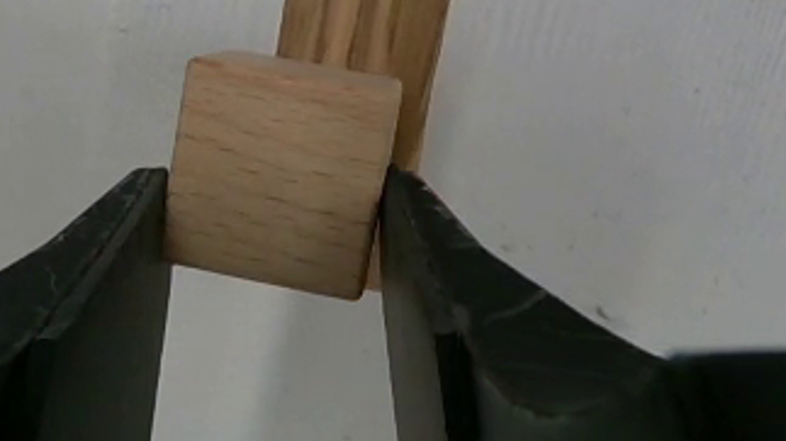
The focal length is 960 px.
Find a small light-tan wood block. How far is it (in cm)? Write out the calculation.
Location: (283, 147)
Endpoints: (174, 152), (380, 190)
Span in pixels = √((380 - 174)² + (190 - 152)²) = 209 px
Physical span ≈ 2.9 cm
Distance = focal length × physical span / span in pixels = 960 × 2.9 / 209 = 13.3 cm
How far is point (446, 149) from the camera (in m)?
0.28
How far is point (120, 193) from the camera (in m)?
0.13
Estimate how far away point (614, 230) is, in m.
0.28
